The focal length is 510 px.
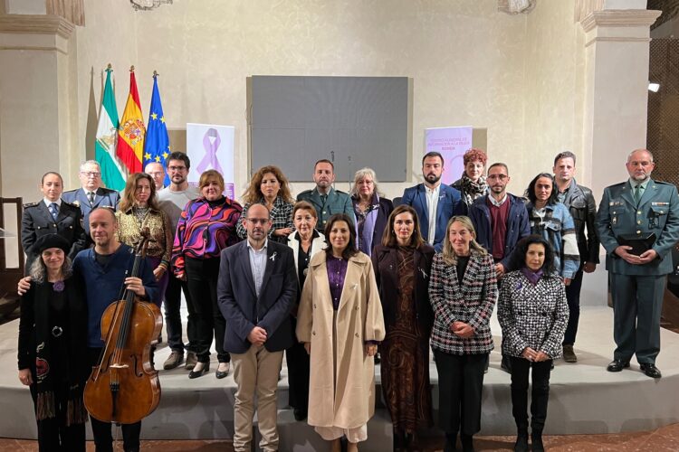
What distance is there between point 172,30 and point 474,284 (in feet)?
20.5

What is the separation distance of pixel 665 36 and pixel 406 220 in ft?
22.3

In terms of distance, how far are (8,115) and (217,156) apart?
2585mm

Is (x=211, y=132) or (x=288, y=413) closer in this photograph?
(x=288, y=413)

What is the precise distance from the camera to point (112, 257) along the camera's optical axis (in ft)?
8.49

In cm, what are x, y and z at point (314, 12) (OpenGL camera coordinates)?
(-36, 306, -734)

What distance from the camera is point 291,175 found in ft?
24.4

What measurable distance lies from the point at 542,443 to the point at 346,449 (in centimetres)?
119

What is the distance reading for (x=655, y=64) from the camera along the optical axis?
19.5 ft

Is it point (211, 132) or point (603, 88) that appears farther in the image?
point (211, 132)

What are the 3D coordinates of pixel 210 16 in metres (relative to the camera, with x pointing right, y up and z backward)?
(-1.83, 2.96, -7.25)

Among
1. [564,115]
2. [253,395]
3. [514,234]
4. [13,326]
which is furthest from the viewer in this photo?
[564,115]

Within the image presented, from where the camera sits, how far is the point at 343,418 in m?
2.77

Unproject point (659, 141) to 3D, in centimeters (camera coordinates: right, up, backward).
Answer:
(382, 101, -612)

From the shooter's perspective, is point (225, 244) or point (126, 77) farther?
point (126, 77)

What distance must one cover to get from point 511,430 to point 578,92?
4.17 m

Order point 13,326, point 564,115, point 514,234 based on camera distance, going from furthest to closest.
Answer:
point 564,115 > point 13,326 > point 514,234

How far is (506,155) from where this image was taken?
7.61 m

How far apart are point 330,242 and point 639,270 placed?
213 centimetres

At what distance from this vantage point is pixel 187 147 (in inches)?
276

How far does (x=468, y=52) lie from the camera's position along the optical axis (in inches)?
293

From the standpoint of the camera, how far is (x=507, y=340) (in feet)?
9.52

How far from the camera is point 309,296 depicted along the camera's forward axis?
285cm
